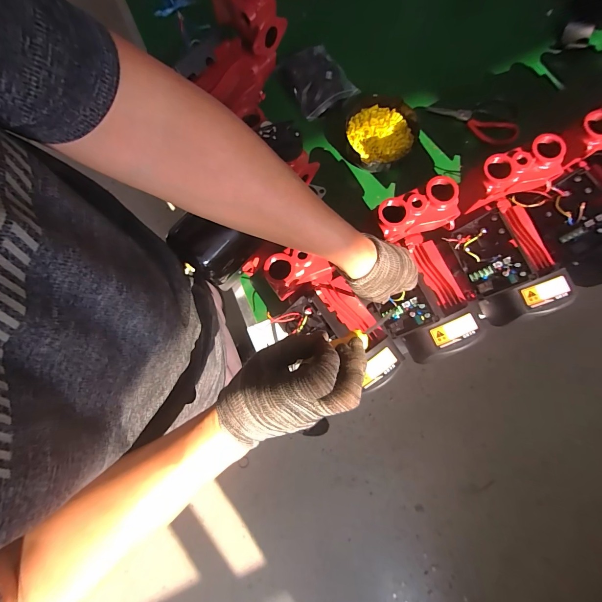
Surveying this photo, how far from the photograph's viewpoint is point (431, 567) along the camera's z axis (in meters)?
1.142

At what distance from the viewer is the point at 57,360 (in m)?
0.214

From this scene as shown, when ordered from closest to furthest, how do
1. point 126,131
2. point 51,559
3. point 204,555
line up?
point 126,131, point 51,559, point 204,555

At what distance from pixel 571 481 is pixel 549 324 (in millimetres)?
598

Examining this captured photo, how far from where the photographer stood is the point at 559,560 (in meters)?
1.139

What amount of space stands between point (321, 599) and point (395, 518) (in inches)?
15.70

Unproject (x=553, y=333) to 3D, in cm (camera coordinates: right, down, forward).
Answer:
(98.7, 12.5, 119.1)

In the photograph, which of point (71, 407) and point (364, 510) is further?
point (364, 510)

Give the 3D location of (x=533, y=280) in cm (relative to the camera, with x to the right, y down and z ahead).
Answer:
(34.2, -3.0, 44.9)

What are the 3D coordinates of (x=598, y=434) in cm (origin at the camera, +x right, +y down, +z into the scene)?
(112.9, 50.7, 115.7)

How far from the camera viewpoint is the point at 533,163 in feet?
1.341

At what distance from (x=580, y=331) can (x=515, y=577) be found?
3.094 ft

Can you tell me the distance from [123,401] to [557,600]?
5.541ft

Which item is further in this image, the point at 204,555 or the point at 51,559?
the point at 204,555

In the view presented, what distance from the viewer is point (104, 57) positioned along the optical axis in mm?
190

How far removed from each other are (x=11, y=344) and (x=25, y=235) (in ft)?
0.222

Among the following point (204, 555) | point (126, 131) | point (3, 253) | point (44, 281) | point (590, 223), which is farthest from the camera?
point (204, 555)

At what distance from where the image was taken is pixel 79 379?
23.3cm

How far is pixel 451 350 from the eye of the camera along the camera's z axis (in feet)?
1.482

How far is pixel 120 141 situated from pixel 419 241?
1.380 feet

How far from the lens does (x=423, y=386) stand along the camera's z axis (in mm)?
1250

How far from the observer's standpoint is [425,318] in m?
0.454
